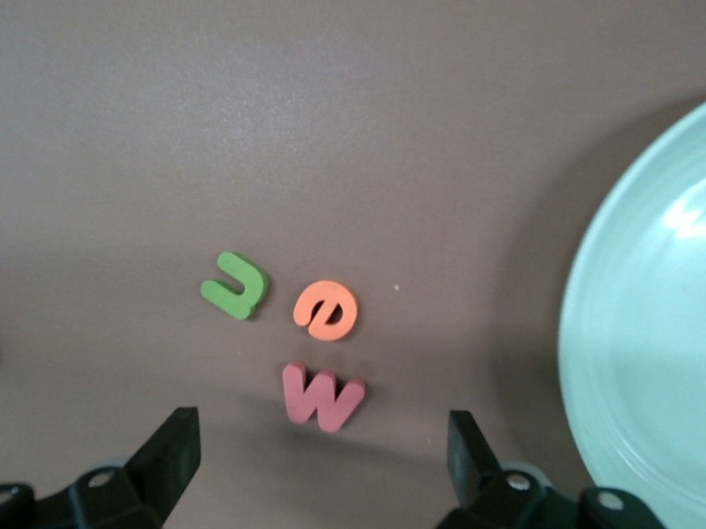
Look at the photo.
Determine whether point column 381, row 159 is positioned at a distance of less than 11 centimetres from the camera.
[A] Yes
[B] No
B
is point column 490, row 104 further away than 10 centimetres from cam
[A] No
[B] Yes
B
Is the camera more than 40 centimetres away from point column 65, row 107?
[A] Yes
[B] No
B
